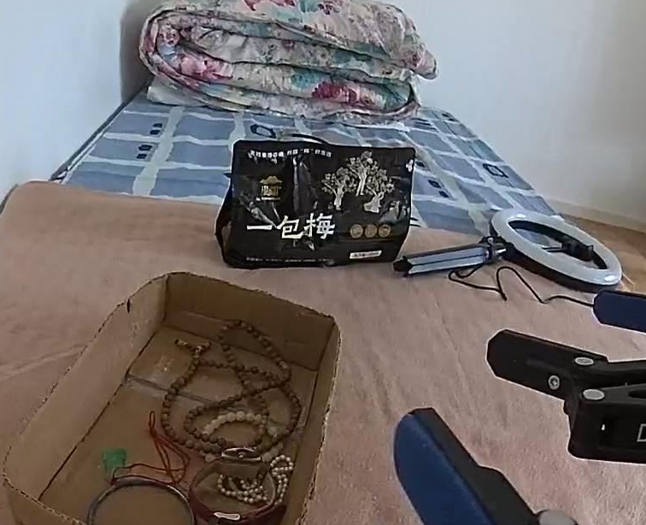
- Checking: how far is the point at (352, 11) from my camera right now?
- I'd estimate 118.8 cm.
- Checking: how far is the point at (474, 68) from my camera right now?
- I'd estimate 175.6 cm.
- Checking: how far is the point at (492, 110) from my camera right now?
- I'd estimate 184.5 cm.
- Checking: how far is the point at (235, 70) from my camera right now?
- I'd estimate 120.5 cm.
